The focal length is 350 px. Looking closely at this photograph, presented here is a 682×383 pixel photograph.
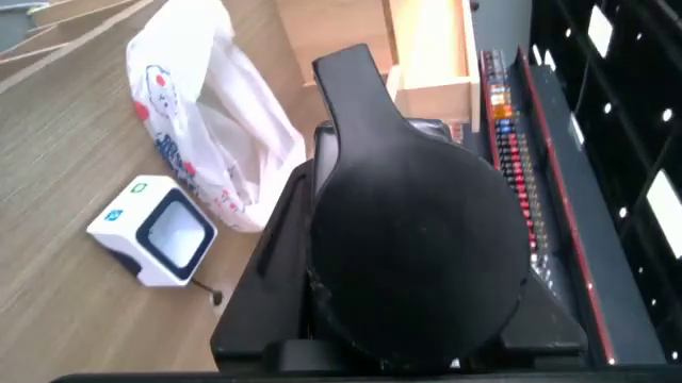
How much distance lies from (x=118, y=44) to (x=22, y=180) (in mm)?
194

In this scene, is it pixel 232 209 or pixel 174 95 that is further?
pixel 232 209

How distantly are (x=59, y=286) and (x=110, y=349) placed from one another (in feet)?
0.329

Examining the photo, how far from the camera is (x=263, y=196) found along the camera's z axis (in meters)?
0.637

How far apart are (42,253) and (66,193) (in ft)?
0.206

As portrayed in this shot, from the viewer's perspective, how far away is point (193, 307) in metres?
0.517

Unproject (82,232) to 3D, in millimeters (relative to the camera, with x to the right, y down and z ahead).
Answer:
(-275, 48, 367)

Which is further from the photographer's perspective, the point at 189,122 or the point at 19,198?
the point at 189,122

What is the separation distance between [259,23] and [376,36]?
0.850 ft

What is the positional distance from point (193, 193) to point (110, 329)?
0.668 feet

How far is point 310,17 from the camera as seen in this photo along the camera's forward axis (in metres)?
0.790

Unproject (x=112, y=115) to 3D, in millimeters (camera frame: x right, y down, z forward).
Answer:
(-267, -85, 404)

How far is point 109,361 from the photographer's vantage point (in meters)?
0.391

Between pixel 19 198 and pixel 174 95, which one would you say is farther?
pixel 174 95

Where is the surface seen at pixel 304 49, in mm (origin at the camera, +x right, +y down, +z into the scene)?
(-88, -337, 845)

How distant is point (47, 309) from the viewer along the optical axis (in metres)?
0.334

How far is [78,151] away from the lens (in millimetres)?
366

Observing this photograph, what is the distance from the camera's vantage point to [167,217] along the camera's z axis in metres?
0.407

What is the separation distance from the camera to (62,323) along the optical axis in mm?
346

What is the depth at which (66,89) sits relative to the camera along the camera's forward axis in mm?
356

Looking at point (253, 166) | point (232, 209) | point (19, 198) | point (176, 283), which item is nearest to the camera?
point (19, 198)

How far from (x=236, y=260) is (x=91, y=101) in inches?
13.45

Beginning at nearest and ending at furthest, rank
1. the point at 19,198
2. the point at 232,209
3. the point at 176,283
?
the point at 19,198, the point at 176,283, the point at 232,209
